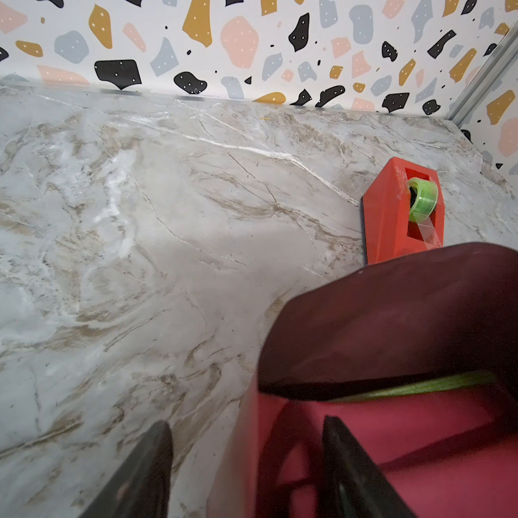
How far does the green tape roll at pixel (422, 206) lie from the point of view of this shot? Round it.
11 in
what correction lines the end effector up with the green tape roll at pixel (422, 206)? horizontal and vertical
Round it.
7 in right, then 1 in up
